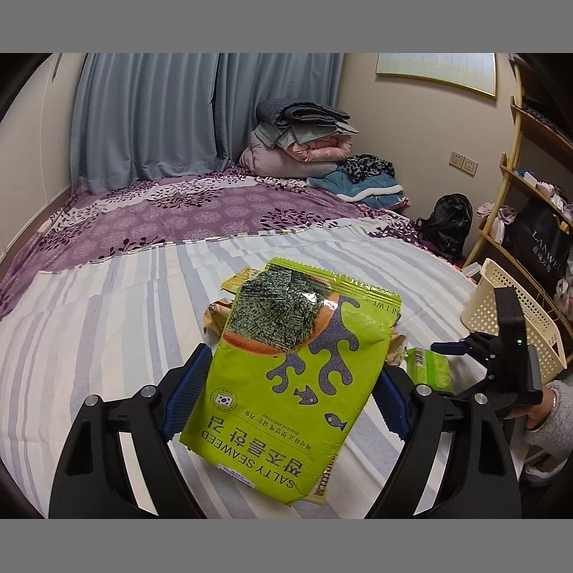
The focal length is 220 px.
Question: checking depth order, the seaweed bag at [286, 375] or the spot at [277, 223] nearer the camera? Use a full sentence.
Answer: In the depth comparison of the seaweed bag at [286, 375] and the spot at [277, 223], the closer one is the seaweed bag at [286, 375].

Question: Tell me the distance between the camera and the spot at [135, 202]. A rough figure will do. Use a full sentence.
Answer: In this image, the depth of the spot at [135, 202] is roughly 75 cm.

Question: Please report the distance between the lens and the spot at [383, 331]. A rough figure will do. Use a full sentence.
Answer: In camera coordinates, the spot at [383, 331] has a depth of 9 cm.

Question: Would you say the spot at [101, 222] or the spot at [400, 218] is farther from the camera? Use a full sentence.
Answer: Of the spot at [101, 222] and the spot at [400, 218], the more remote from the camera is the spot at [400, 218].

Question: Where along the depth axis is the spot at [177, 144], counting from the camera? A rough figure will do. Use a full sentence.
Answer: From the viewpoint of this photo, the spot at [177, 144] is 98 cm away.

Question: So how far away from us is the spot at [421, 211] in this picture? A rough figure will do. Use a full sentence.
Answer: The spot at [421, 211] lies at roughly 109 cm from the camera.

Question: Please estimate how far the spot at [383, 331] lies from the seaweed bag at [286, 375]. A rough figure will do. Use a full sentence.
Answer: Going straight from the spot at [383, 331] to the seaweed bag at [286, 375] covers 5 cm.

